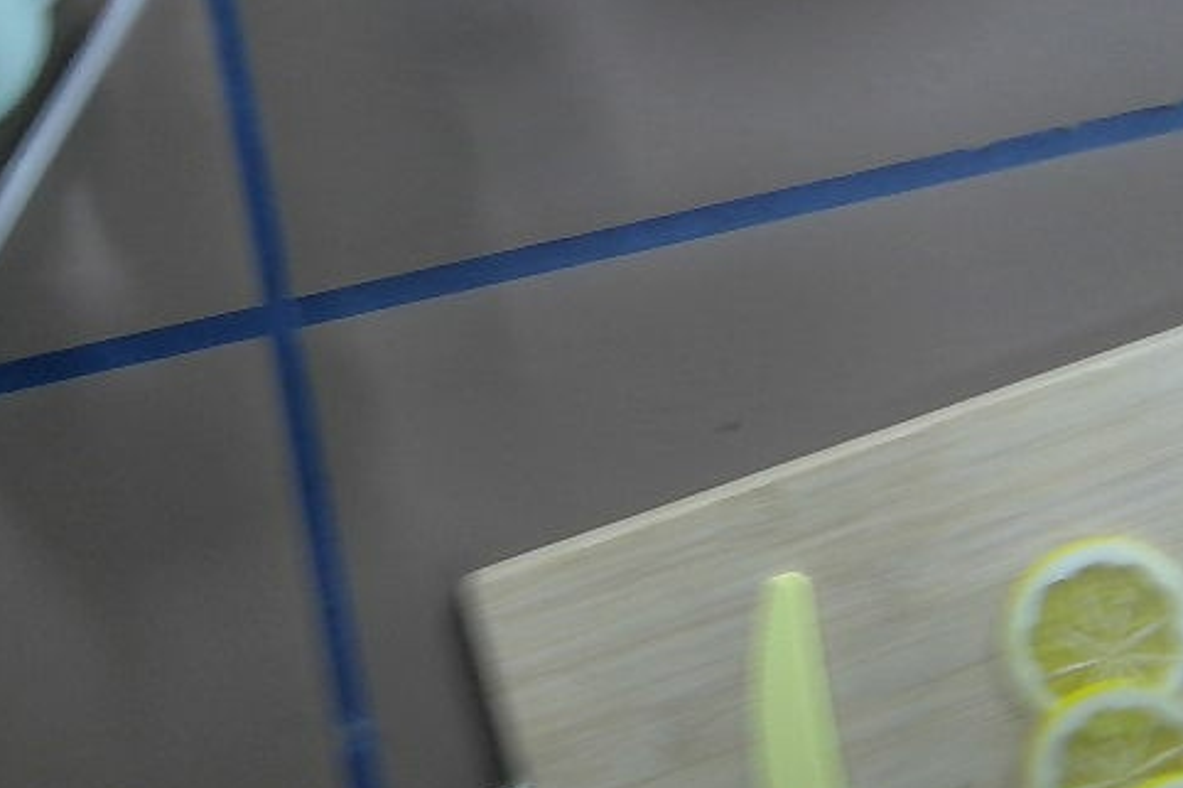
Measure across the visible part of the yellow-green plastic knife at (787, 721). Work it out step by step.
Physical span ~ 2.7 cm
Edges: (749, 728), (833, 713)
Span in pixels = sqrt((833 - 749)**2 + (728 - 713)**2) = 85 px
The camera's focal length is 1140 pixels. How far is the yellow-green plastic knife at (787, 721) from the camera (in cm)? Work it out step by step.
Distance = focal length * physical span / span in pixels = 1140 * 2.7 / 85 = 36.2 cm
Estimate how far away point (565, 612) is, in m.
0.355
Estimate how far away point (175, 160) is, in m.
0.380
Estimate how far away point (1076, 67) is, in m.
0.384
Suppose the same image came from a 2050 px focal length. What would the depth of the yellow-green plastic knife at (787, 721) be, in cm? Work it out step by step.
Distance = focal length * physical span / span in pixels = 2050 * 2.7 / 85 = 65.1 cm
